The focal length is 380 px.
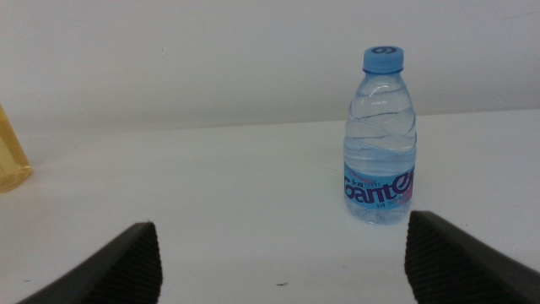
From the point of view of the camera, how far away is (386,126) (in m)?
0.324

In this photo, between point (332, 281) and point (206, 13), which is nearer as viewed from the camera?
point (332, 281)

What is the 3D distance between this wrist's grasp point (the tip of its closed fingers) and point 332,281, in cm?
22.7

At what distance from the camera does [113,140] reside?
1.957 feet

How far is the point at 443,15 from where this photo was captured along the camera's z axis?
1.881ft

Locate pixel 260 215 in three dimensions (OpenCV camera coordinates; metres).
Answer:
(-0.004, 0.067, 0.410)

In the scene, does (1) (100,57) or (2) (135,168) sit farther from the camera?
(1) (100,57)

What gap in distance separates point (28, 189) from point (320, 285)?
388 millimetres

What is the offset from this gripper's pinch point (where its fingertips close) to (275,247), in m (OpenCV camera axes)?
(0.004, 0.057, 0.248)

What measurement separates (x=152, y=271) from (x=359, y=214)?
0.930 feet

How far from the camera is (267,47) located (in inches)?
23.82

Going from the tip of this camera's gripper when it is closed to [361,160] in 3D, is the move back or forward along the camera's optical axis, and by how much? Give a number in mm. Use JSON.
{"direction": "forward", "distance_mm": 217}

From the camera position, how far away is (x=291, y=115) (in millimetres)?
661

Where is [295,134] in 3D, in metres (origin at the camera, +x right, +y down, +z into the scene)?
(0.048, -0.029, 0.572)

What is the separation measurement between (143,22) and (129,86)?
4.38 inches

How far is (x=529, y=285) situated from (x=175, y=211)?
38.6 centimetres

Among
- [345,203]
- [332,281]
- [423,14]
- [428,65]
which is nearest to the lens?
[332,281]

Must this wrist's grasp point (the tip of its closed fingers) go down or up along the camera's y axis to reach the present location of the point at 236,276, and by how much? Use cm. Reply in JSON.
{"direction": "down", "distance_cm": 7.6}

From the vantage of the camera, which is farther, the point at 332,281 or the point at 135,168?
the point at 135,168

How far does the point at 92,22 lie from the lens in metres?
0.593

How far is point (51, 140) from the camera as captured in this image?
609 millimetres

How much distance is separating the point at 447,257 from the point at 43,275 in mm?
372

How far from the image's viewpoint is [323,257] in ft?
1.156

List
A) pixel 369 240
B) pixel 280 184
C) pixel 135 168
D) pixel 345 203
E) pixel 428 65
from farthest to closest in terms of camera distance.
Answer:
pixel 428 65
pixel 135 168
pixel 280 184
pixel 345 203
pixel 369 240

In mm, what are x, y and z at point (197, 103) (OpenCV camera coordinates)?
(-115, -87, 655)

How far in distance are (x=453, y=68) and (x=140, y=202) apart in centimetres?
51.5

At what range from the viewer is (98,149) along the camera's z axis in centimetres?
57.3
